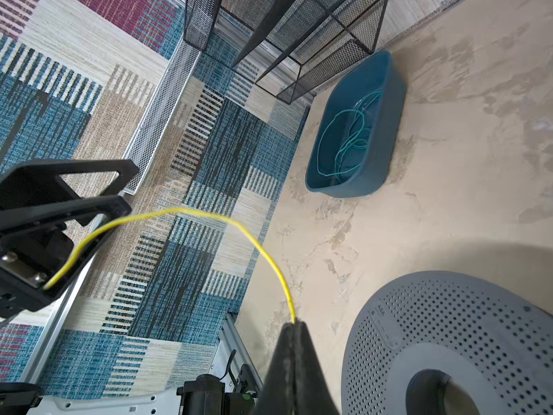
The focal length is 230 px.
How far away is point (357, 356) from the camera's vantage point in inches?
9.35

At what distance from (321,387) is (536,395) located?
16.6 cm

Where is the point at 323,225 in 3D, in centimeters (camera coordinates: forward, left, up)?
(47.6, -9.9, -3.5)

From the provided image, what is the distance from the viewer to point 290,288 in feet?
1.645

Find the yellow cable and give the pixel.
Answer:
(200,213)

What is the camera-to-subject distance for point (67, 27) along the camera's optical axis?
56.5cm

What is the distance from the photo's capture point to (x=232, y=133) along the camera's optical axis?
727mm

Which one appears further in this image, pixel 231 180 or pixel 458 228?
pixel 231 180

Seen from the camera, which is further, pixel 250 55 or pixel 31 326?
pixel 250 55

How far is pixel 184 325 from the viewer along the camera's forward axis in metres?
0.713

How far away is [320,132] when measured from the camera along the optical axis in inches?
19.14

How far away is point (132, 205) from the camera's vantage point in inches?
25.24

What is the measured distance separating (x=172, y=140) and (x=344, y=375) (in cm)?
64.7

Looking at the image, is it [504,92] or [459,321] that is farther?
[504,92]

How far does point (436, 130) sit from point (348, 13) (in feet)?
1.088

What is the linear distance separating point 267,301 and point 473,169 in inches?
18.66

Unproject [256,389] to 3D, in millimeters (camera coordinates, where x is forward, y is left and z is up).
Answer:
(481, 38, -343)

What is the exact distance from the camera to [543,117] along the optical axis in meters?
0.214
